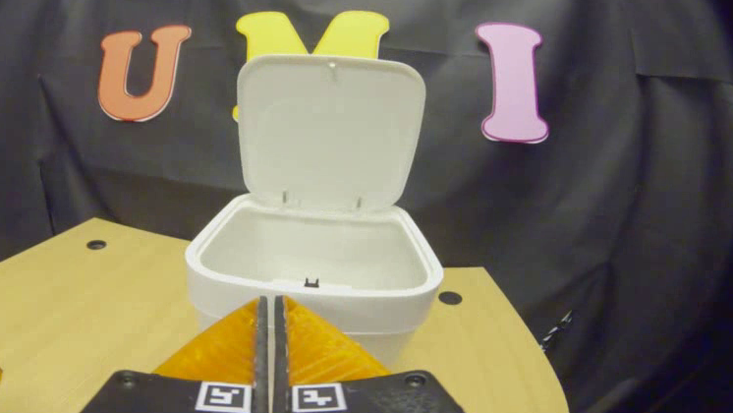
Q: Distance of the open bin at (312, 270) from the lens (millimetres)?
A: 398 mm
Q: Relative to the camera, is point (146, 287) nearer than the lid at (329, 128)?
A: no
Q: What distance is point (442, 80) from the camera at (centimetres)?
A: 62 cm
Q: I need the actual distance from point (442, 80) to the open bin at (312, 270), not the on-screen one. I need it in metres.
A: 0.51 m
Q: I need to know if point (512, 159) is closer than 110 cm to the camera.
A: yes
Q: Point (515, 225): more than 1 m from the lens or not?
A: no
